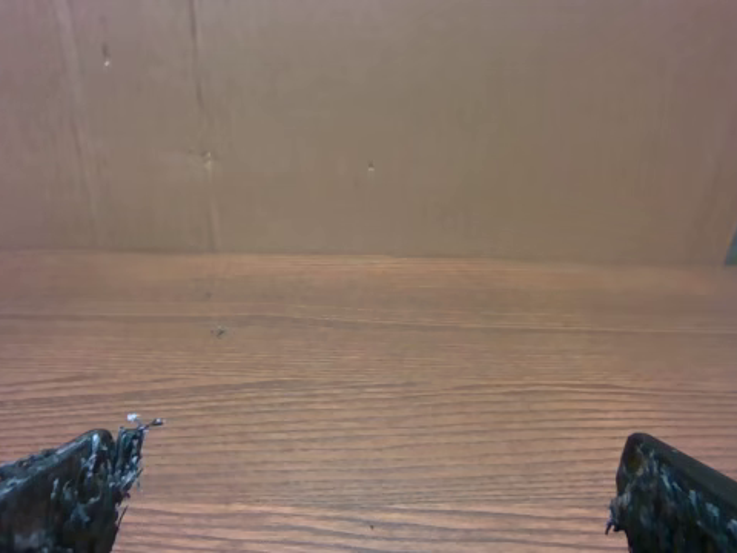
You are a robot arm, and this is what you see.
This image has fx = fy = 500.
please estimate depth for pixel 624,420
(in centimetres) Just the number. 36.9
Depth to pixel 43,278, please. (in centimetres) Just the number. 55.6
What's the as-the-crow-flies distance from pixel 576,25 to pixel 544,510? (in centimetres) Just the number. 48.5
